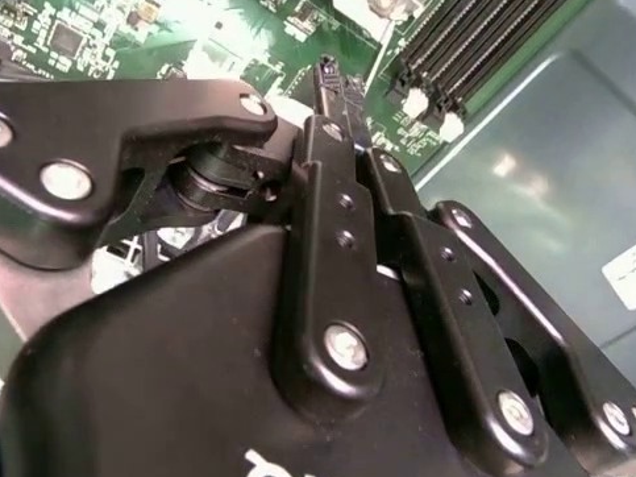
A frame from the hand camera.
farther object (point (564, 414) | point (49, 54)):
Point (49, 54).
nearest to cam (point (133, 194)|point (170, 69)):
Point (133, 194).
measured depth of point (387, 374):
8 cm.
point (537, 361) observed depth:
11 cm.
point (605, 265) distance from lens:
15 cm.
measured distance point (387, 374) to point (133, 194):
6 cm.
